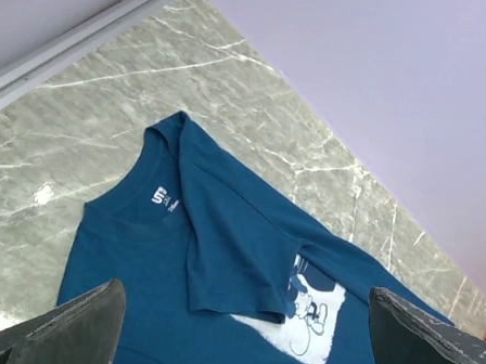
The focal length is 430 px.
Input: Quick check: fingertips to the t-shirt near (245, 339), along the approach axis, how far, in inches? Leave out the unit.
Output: 6.3
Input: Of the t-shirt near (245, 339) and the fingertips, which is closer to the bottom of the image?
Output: the t-shirt near (245, 339)
